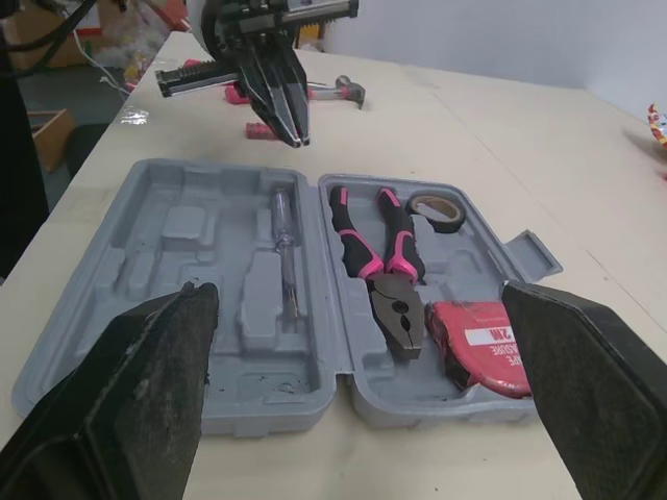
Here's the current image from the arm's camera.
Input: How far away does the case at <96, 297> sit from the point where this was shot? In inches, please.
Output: roughly 7.7 in
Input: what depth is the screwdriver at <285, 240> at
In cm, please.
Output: roughly 25.0 cm
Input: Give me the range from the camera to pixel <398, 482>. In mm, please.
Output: roughly 167 mm
